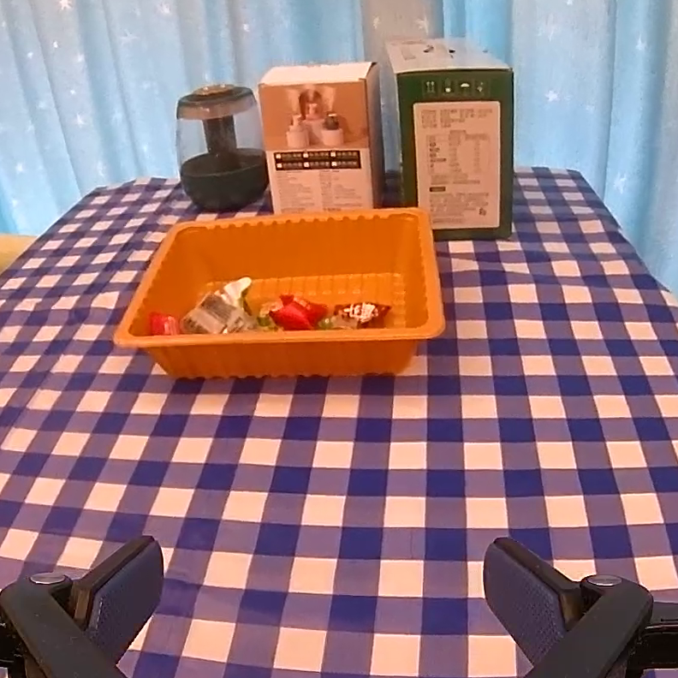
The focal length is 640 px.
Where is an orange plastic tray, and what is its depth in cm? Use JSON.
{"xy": [332, 258], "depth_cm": 66.5}
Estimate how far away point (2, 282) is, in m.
0.76
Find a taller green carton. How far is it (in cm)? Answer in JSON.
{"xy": [455, 97], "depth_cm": 61.9}
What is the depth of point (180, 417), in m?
0.53
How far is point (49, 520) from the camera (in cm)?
45.2
